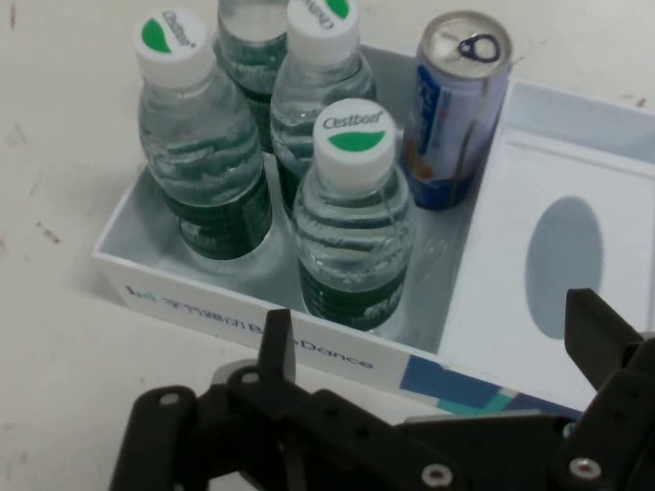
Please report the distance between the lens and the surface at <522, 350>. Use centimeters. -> 31.1 centimeters
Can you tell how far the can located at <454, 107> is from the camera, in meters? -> 0.338 meters
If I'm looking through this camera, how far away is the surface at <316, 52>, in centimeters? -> 26.8 centimeters
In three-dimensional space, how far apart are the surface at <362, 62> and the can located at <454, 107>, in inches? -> 2.7 inches
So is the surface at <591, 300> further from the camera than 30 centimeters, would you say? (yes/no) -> no
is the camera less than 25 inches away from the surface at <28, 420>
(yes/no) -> yes
